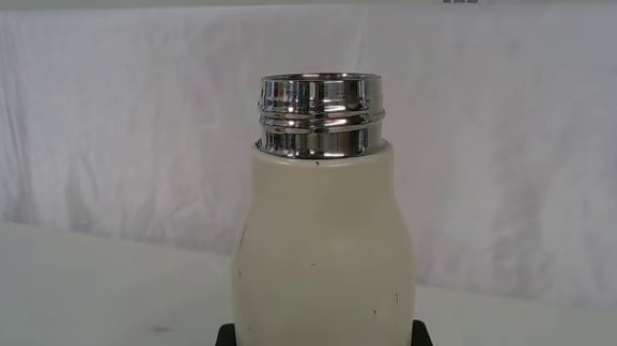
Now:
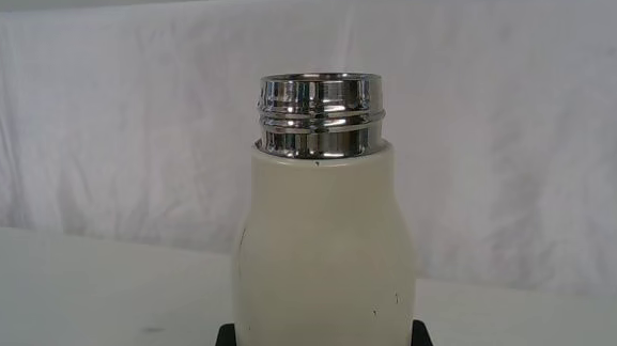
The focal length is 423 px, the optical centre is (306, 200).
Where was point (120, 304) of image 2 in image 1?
[126, 303]
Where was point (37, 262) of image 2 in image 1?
[45, 258]
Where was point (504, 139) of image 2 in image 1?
[507, 151]
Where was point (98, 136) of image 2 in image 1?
[107, 135]
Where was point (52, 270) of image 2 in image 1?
[59, 267]
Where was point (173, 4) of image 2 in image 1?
[185, 9]
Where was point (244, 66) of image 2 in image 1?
[253, 72]
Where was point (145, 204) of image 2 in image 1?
[151, 204]
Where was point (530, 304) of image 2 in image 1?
[529, 315]
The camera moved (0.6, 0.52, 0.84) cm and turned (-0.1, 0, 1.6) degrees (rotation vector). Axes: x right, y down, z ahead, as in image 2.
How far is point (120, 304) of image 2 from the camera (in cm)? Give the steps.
Same point in image 1: (126, 303)
Lens distortion: small
With the camera's turn undone = (126, 303) rotated by (0.1, 0, -1.6) degrees = (129, 307)
Parallax in x = 129 - 120 = 9 px, too small to triangulate
Depth ~ 42.3 cm
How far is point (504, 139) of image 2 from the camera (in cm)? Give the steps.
Same point in image 1: (507, 151)
Lens distortion: small
With the camera's turn undone = (507, 151) rotated by (0.1, 0, -1.6) degrees = (506, 145)
Parallax in y = 145 - 139 = 6 px, too small to triangulate
Depth ~ 46.3 cm
